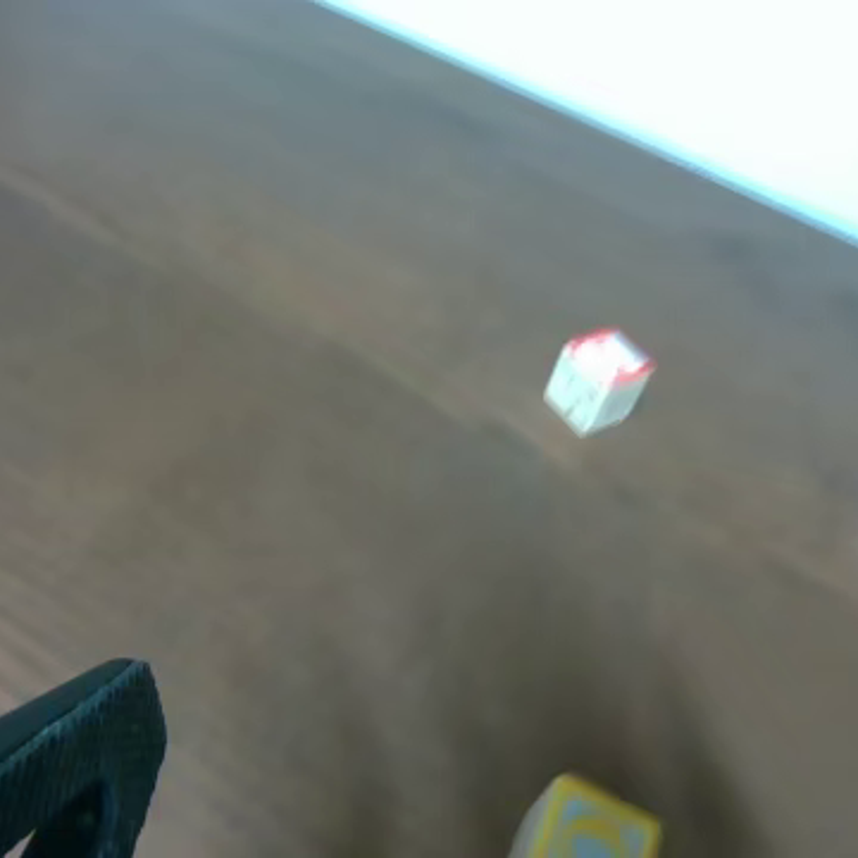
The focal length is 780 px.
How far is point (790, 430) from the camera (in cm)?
38.8
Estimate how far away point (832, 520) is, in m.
0.35
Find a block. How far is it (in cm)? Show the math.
Location: (604, 368)
Edge pixels: (561, 415), (632, 344)
Apparent span = √((632 - 561)² + (415 - 344)²) = 100 px
True span ≈ 4.4 cm
Distance = focal length × true span / apparent span = 780 × 4.4 / 100 = 34.3 cm
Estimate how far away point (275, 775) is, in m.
0.21
